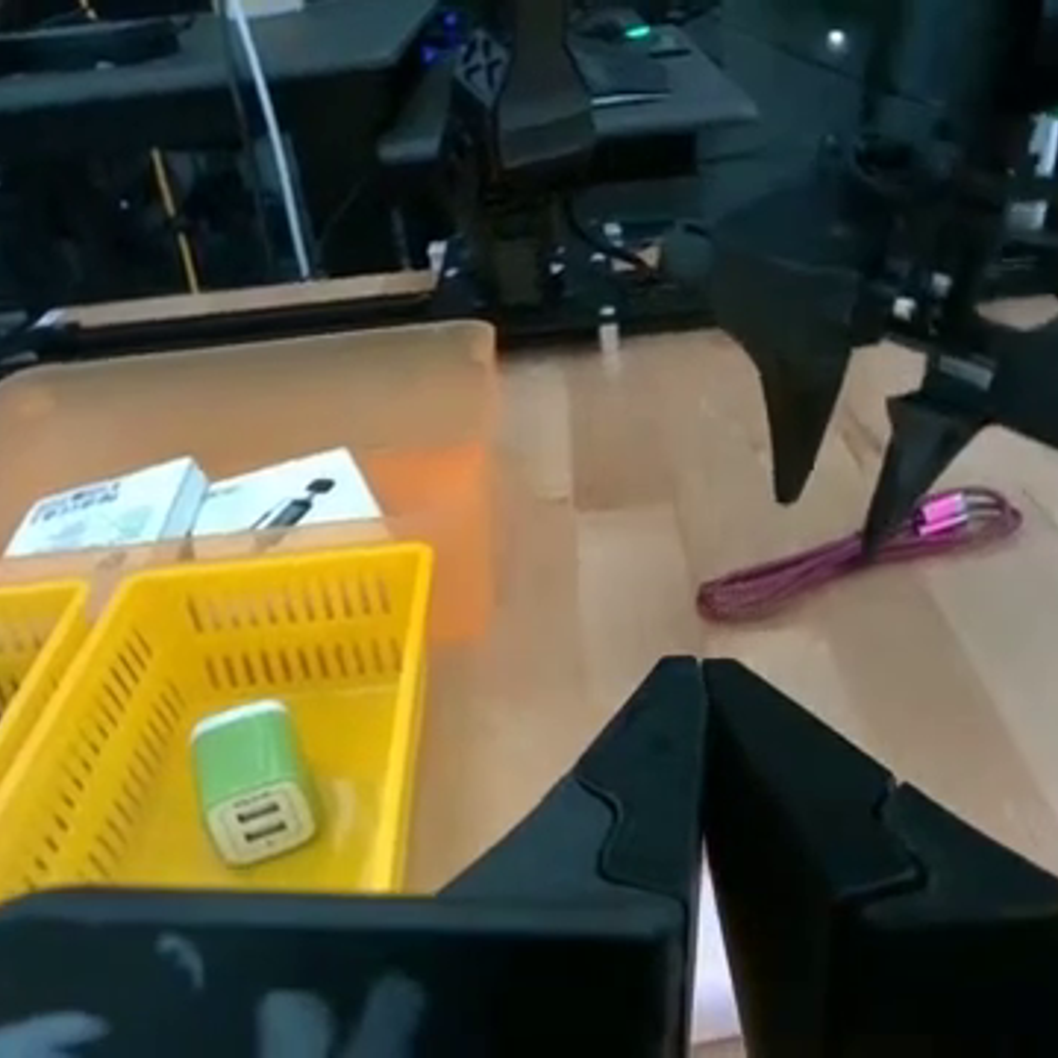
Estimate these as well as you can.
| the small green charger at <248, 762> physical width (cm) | 3.0 |
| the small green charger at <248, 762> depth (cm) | 28.6 |
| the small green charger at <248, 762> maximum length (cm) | 4.7 |
